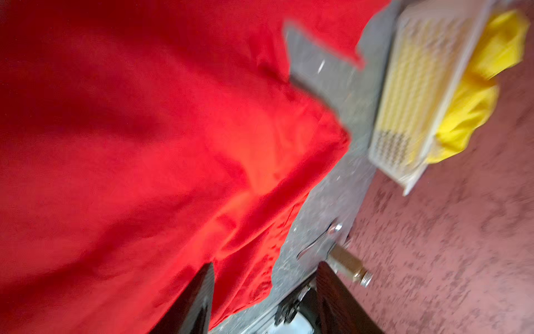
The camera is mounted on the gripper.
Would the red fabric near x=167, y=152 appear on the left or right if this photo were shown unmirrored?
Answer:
left
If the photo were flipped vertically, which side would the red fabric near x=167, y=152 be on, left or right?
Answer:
left
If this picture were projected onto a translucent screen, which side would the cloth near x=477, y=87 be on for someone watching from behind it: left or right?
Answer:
left
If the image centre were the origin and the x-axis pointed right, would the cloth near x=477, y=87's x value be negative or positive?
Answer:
positive
